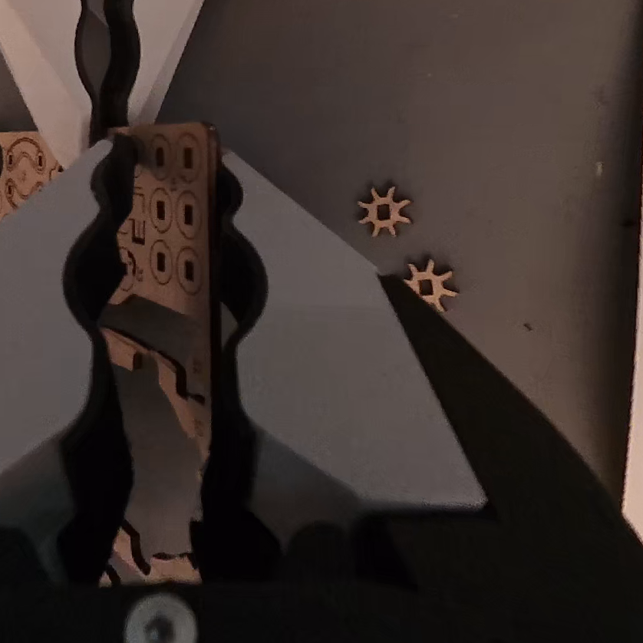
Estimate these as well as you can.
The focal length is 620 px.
Tell me the distance from the viewpoint to the spot at pixel <54, 500>. Use centimeters. Leave out the unit.
Answer:
7.0
depth of the spot at pixel <471, 277>
Use centimeters. Leave out the unit.
Answer:
17.7
Q: distance between the spot at pixel <54, 500> and the spot at pixel <353, 197>? Use centimeters. Leave out the unit.
Answer:
13.2
Is the spot at pixel <174, 56> nearer than 27 cm to the camera or not? Write 1 for yes and 0 for no.
Answer:
1
